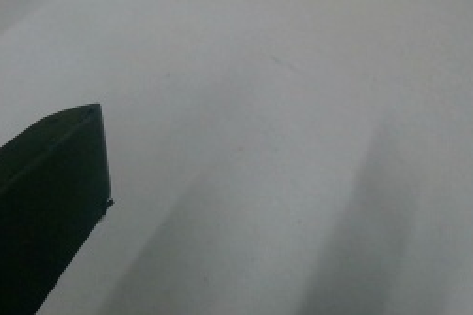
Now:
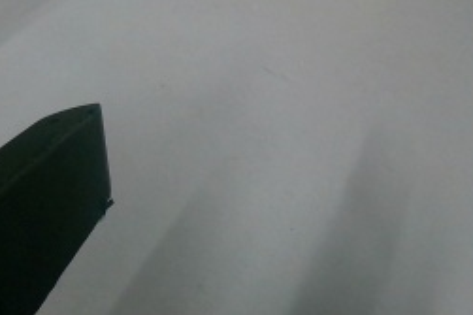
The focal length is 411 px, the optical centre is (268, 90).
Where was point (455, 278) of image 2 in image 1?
[466, 273]
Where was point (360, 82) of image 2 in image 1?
[369, 72]
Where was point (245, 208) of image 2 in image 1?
[252, 200]
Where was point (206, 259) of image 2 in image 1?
[211, 251]
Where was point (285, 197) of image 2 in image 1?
[292, 189]
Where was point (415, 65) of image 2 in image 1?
[426, 55]
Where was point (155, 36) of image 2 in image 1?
[160, 25]
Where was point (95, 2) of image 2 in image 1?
out of view
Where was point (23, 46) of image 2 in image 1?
[26, 34]
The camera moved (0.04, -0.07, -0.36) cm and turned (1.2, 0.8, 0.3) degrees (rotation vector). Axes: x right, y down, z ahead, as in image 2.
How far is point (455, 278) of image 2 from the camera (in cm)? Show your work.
Same point in image 1: (466, 273)
Lens distortion: small
Without the rotation = (466, 273) rotated by (-1.2, -0.8, -0.3) degrees = (462, 281)
Shift in x = 462 - 455 = 7 px, too small to triangulate
Depth ≈ 12.8 cm
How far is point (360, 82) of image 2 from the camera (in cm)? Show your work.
Same point in image 1: (369, 72)
Lens distortion: small
Without the rotation = (369, 72) rotated by (-1.2, -0.8, -0.3) degrees = (363, 80)
Shift in x = 363 - 360 = 3 px, too small to triangulate
Depth ≈ 17.3 cm
